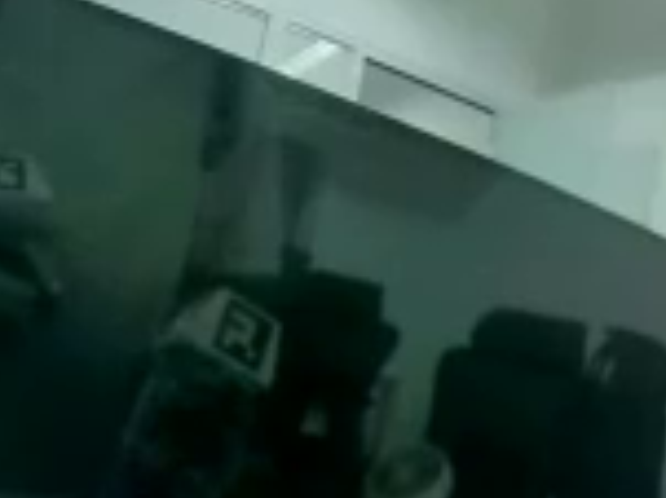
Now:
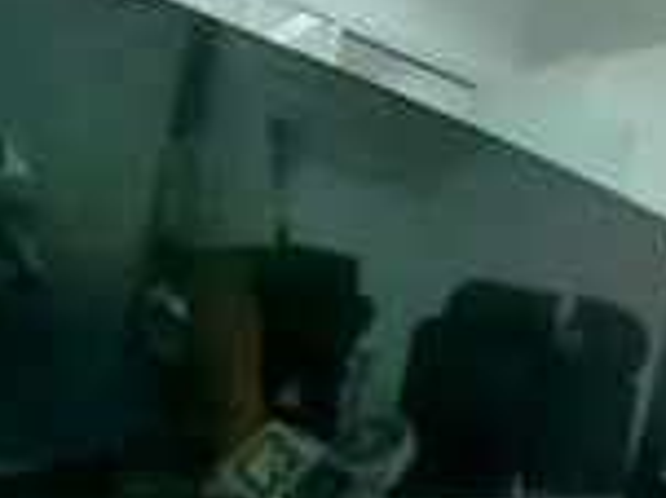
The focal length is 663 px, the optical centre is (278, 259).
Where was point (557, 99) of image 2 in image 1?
[581, 124]
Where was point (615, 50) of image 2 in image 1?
[636, 75]
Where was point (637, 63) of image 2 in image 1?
[659, 88]
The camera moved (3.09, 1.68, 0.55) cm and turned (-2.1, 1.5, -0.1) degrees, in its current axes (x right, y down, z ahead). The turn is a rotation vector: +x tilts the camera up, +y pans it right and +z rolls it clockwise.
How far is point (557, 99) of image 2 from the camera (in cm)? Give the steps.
Same point in image 1: (581, 124)
Lens distortion: too large to triangulate
Depth by eye ≈ 349.4 cm
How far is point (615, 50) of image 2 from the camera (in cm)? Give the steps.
Same point in image 1: (636, 75)
Lens distortion: too large to triangulate
Depth by eye ≈ 325.5 cm
